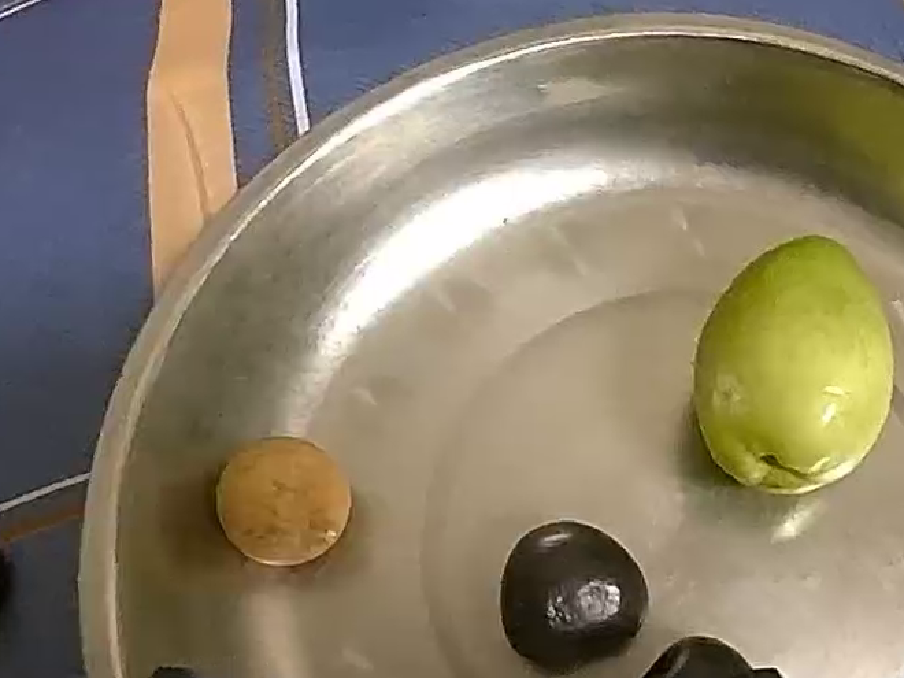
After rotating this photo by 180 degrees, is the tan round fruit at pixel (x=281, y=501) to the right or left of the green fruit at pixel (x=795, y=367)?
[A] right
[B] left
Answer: A
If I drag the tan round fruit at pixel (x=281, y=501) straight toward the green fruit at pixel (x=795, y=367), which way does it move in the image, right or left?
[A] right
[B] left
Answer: A
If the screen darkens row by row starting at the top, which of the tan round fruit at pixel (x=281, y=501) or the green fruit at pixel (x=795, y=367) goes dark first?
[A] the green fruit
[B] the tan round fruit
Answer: A
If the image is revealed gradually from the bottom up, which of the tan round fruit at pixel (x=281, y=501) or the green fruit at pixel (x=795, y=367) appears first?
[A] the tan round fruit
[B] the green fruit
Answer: A
